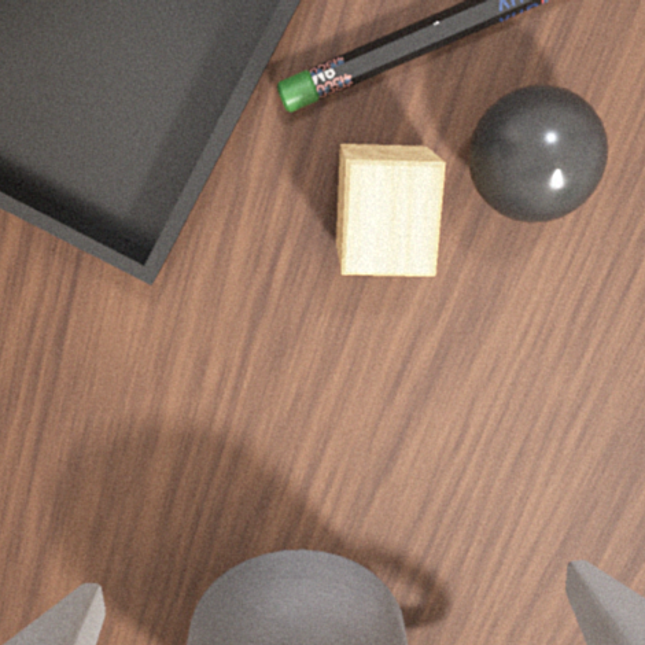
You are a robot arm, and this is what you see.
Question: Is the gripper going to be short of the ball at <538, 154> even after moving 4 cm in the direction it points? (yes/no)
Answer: Yes.

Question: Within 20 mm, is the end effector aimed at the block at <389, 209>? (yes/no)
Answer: No.

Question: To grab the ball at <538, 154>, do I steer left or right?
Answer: Right.

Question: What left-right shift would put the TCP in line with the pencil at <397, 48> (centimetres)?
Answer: 2.2 cm to the right.

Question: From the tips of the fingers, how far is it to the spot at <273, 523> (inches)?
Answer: 5.8 in.

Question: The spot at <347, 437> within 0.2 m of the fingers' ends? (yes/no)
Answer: Yes.

